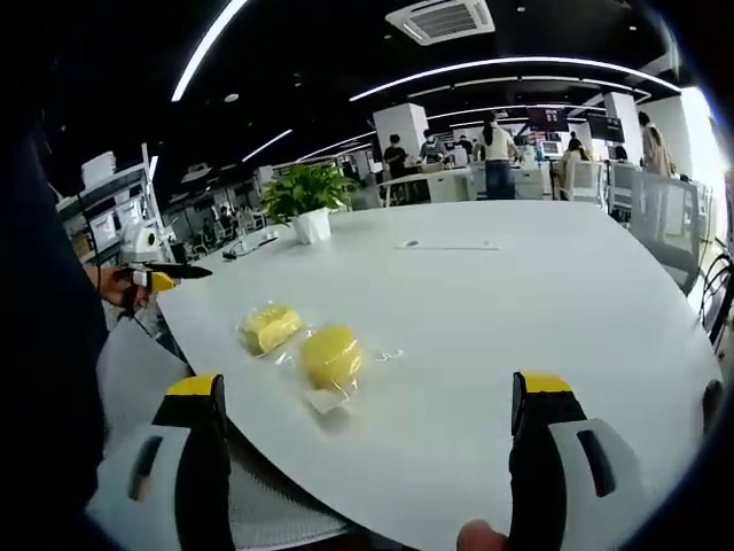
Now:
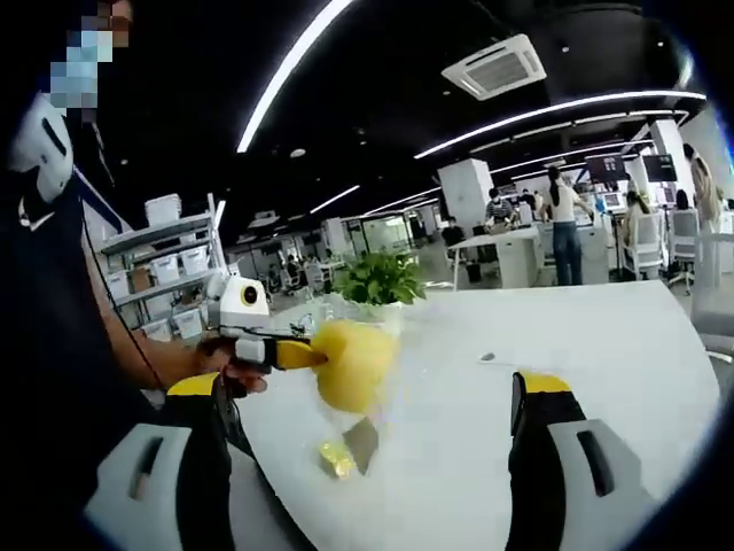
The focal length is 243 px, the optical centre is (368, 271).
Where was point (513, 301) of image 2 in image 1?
[440, 211]
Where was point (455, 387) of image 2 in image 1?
[381, 267]
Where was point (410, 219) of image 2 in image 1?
[342, 164]
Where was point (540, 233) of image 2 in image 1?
[473, 171]
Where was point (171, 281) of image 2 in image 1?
[108, 241]
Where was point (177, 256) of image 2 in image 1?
[113, 213]
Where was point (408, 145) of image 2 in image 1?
[344, 87]
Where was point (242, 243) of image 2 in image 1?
[175, 202]
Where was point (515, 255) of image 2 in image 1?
[447, 191]
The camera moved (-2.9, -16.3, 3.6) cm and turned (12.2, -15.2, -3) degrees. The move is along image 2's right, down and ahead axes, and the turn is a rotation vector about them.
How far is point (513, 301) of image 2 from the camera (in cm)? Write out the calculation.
Same point in image 1: (440, 211)
Lens distortion: too large to triangulate
Estimated depth ≈ 91.8 cm
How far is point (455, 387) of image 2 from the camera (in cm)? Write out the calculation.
Same point in image 1: (381, 267)
Lens distortion: too large to triangulate
Estimated depth ≈ 50.9 cm
